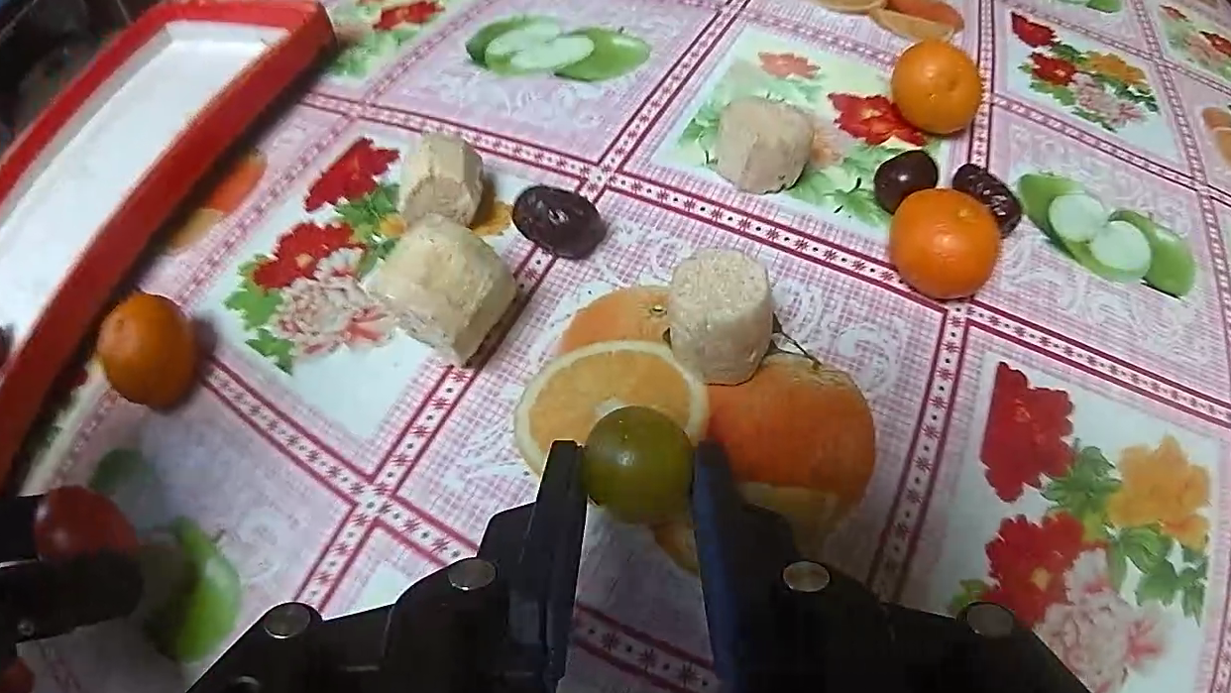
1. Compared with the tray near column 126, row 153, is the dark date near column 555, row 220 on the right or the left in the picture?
Right
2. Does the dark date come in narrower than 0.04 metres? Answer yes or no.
Yes
